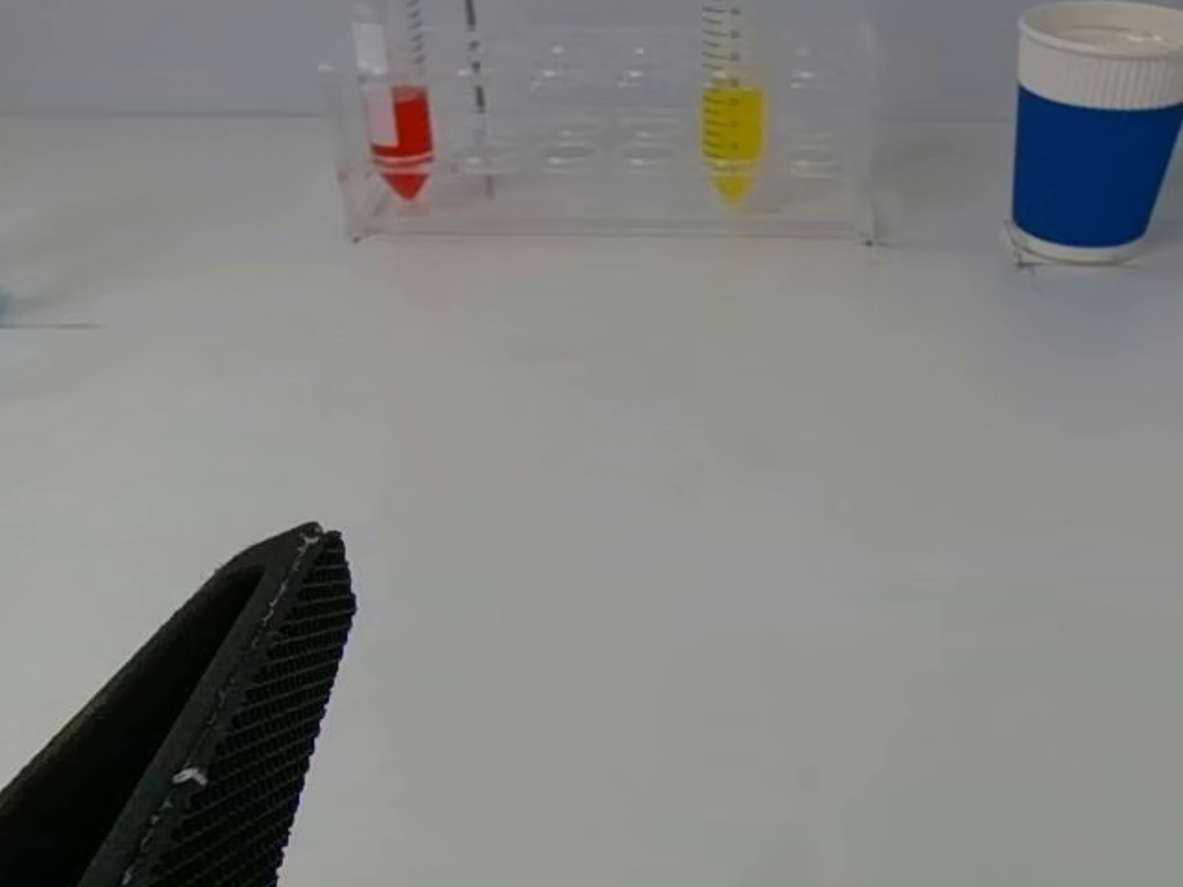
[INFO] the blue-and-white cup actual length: 11 centimeters
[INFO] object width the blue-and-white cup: 6 centimeters
